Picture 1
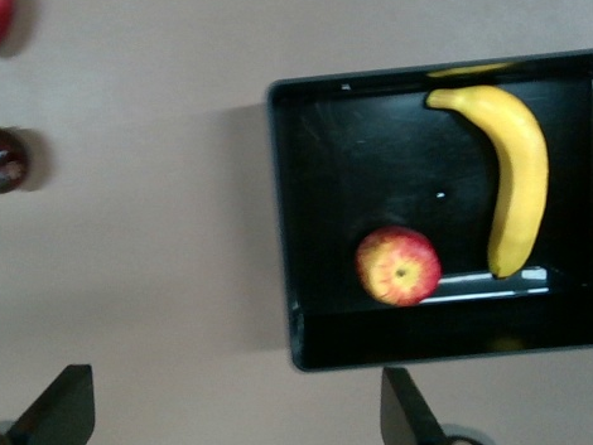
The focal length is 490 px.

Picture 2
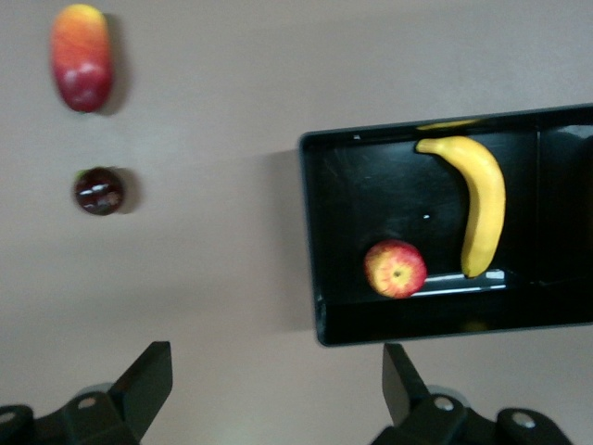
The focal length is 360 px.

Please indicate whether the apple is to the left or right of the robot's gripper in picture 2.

Right.

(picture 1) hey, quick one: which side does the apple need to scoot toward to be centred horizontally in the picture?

Left.

